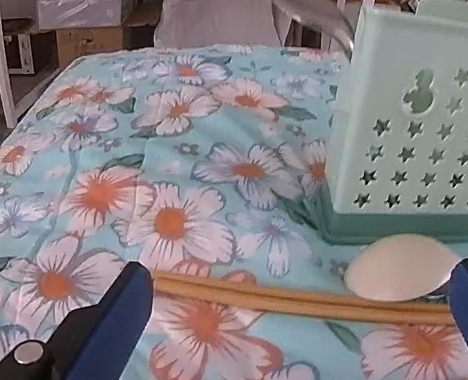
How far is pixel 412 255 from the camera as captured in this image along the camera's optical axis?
0.671 feet

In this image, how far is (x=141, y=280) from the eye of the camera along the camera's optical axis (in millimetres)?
109

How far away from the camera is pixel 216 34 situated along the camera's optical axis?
1438mm

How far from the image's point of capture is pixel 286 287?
0.209 metres

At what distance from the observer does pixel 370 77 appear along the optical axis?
0.609ft

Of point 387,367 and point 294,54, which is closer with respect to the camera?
point 387,367

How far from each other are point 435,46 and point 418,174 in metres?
0.075

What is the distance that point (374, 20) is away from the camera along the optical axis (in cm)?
16.9

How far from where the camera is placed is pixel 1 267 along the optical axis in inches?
7.62

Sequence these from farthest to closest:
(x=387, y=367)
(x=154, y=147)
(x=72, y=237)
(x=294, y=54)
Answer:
(x=294, y=54) > (x=154, y=147) > (x=72, y=237) > (x=387, y=367)

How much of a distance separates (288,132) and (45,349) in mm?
269

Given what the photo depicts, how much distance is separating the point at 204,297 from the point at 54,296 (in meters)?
0.073

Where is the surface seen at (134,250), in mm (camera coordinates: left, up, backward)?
(52, -31, -214)

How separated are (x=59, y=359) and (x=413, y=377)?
6.09 inches

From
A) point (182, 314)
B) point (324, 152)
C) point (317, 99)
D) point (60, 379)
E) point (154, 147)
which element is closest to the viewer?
point (60, 379)

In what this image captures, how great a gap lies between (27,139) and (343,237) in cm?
26.0

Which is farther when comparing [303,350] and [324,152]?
[324,152]

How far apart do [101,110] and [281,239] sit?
8.07 inches

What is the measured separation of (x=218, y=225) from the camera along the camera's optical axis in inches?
9.00

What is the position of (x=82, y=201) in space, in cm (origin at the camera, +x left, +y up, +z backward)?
(9.1, -0.8, -24.4)

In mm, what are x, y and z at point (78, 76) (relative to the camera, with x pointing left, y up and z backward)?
(173, 119, -431)

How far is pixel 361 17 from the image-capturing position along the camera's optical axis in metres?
0.178

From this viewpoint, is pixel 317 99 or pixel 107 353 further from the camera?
pixel 317 99
